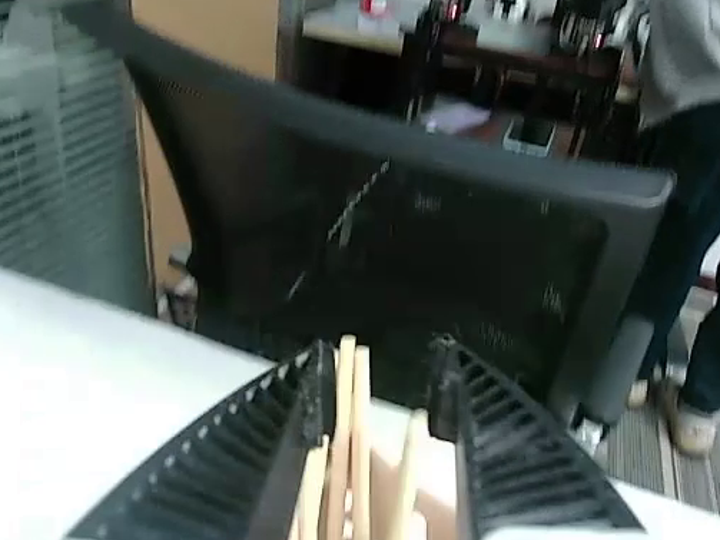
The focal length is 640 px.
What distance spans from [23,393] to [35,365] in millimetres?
23

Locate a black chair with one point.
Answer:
(392,238)

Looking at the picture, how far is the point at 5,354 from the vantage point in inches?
16.60

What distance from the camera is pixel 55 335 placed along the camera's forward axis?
0.441 m

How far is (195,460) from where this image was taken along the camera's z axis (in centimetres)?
9.7

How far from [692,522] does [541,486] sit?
0.356m

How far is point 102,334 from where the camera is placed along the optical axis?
44.8 cm

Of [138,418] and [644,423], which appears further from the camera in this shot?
[644,423]

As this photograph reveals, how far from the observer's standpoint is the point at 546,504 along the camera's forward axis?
87 mm

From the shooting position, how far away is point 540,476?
93 mm

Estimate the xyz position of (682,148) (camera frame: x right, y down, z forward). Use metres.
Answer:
(0.529, -0.200, 1.048)

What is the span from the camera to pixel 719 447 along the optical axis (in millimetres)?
1387

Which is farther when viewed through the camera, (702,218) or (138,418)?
(702,218)

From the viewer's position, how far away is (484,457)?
0.317ft

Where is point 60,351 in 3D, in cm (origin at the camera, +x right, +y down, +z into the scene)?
(-19.6, 5.3, 43.1)

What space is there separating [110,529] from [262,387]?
0.123 ft

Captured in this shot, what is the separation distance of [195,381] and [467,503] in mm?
359

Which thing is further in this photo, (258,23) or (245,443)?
(258,23)
